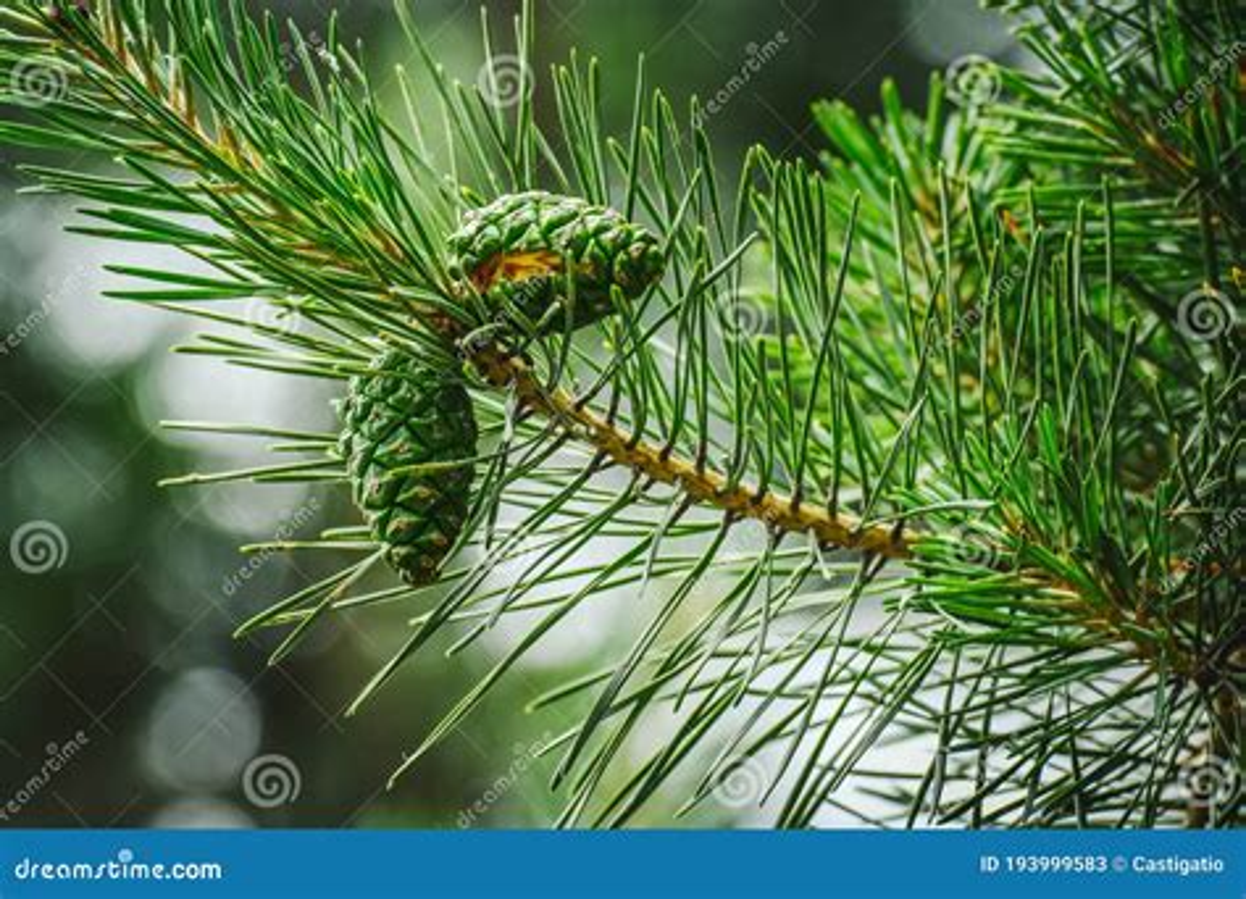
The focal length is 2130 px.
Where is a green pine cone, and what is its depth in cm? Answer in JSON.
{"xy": [400, 442], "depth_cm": 40.3}
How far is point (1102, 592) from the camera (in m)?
0.428
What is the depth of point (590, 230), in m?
0.389
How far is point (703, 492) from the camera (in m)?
0.437
